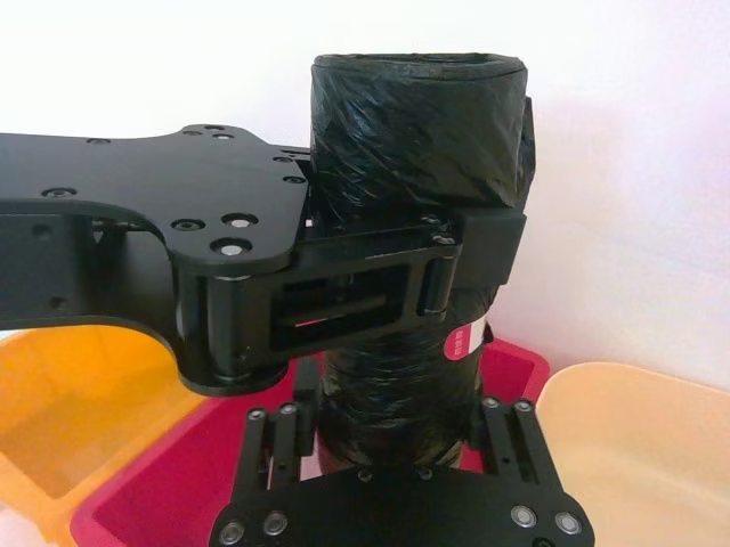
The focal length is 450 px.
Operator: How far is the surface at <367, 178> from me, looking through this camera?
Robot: approx. 9.3 centimeters
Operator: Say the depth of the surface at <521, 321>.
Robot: approx. 33.2 centimeters
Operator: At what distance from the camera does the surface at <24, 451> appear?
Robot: approx. 32.9 centimeters
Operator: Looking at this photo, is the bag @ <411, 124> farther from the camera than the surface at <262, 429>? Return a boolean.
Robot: false
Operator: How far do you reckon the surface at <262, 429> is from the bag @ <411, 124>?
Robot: approx. 10.1 centimeters
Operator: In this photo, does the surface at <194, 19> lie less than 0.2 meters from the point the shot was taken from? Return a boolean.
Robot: false
